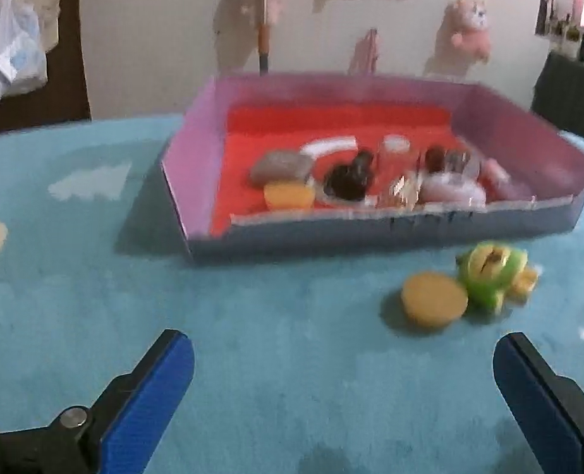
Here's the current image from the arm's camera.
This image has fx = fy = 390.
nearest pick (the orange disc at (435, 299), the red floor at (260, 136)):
orange disc
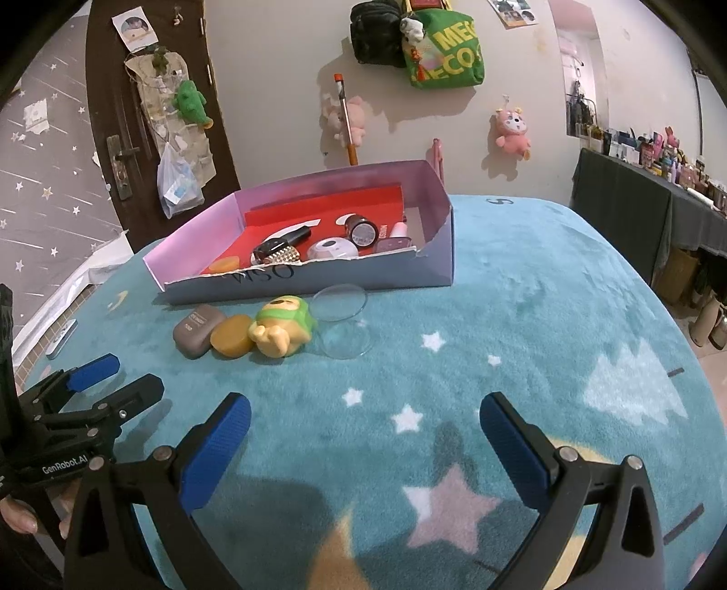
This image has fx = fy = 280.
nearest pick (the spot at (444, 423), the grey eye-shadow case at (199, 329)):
spot at (444, 423)
